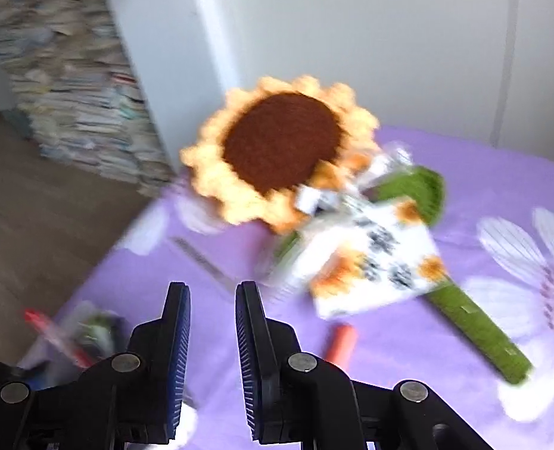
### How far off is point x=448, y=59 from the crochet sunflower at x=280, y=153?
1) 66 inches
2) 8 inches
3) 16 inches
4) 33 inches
3)

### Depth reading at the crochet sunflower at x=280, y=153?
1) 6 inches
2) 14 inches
2)

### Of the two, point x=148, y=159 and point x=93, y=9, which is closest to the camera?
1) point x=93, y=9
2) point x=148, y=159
1)

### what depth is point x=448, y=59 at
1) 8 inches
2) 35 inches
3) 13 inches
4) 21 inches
4)

